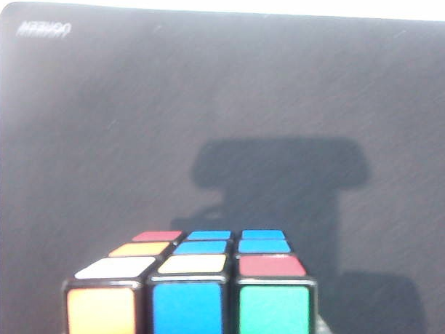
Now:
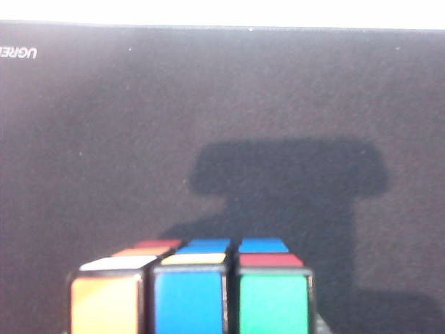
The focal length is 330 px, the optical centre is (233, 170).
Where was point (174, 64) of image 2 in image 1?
[189, 50]
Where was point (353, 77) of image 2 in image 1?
[355, 63]
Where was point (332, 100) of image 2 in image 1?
[337, 84]
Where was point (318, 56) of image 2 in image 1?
[323, 44]
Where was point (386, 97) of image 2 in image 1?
[385, 81]
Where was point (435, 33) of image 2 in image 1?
[430, 24]
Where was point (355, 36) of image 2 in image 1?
[358, 25]
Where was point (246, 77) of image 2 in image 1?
[257, 63]
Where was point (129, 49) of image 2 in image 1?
[147, 36]
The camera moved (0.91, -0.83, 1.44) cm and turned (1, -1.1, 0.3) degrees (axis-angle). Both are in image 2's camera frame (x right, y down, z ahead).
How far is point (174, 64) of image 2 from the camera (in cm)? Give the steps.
Match in image 1: (189, 50)
Lens distortion: small
Corrected for the turn = (189, 50) rotated by (-1, 1.1, -0.3) degrees = (195, 57)
Disparity in x = 195 - 174 = 21 px
Pixels from centre = 195 - 233 = -38 px
Depth = (focal length · move right - pixels from centre · move ahead) / disparity = (330 · 0.91 - (-38) · 1.44) / 21 = (300.3 - (-54.72)) / 21 = 355.02 / 21 = 16.9 cm
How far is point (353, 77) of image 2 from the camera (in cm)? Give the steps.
Match in image 1: (355, 63)
Lens distortion: small
Corrected for the turn = (355, 63) rotated by (-1, 1.1, -0.3) degrees = (361, 68)
Disparity in y = 68 - 77 = -9 px, too small to triangulate
Estimated depth ≈ 14.5 cm
